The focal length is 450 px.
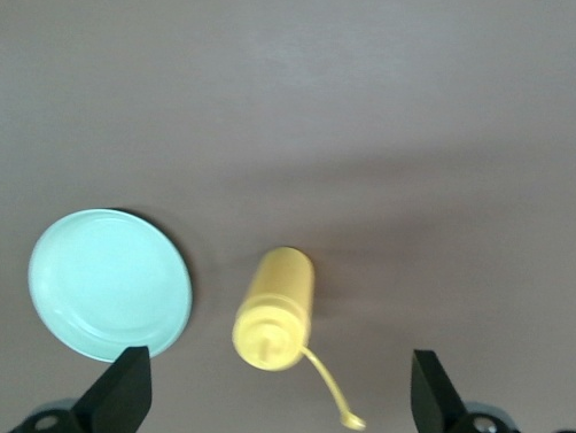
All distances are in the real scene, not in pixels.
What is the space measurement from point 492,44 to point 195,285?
443mm

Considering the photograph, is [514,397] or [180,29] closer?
[180,29]

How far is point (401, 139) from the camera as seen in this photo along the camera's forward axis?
0.489 m

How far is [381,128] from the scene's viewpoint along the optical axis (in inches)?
19.24

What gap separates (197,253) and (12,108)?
27.6cm

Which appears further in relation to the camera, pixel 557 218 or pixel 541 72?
pixel 557 218

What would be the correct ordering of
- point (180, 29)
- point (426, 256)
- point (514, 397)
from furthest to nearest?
point (514, 397) > point (426, 256) > point (180, 29)

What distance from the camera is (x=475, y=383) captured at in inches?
21.85

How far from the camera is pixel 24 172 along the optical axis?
0.553 m

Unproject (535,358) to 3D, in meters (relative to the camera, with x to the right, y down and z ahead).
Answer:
(0.307, 0.177, 0.538)

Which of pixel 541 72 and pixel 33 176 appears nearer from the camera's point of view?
pixel 541 72

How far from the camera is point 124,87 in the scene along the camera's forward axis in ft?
1.680

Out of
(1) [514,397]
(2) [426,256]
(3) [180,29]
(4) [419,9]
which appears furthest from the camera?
(1) [514,397]

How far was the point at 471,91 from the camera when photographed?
467 millimetres

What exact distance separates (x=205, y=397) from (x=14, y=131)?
0.410 metres

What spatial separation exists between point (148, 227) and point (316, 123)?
0.233 m

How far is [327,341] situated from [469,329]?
17.6 centimetres

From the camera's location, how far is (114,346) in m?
0.585

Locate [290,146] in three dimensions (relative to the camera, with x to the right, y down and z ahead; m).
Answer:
(0.004, -0.080, 0.506)

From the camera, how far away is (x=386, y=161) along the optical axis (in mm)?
498

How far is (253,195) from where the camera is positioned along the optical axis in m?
0.526

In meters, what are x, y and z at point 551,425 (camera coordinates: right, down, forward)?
(0.338, 0.269, 0.558)

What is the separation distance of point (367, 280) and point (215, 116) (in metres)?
0.264
